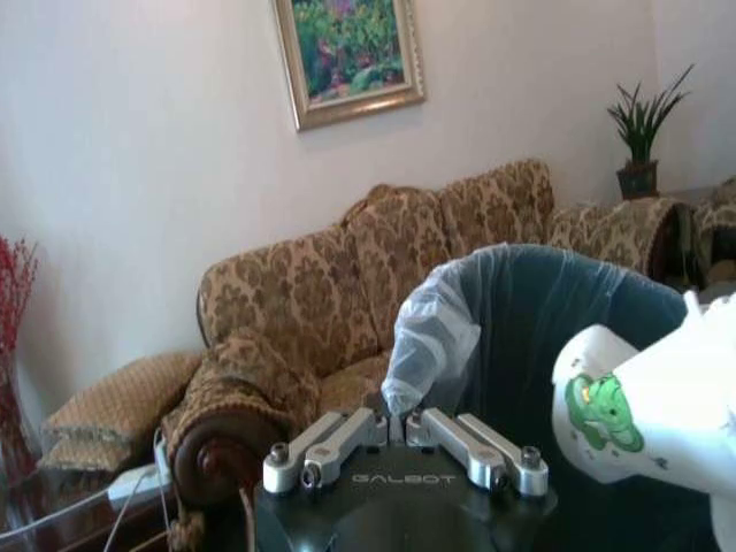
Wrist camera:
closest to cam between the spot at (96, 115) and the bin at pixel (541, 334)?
bin at pixel (541, 334)

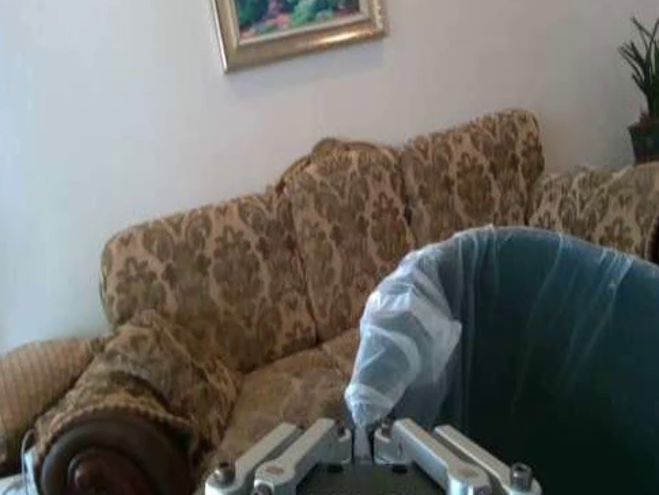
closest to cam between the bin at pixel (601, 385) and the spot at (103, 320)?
bin at pixel (601, 385)

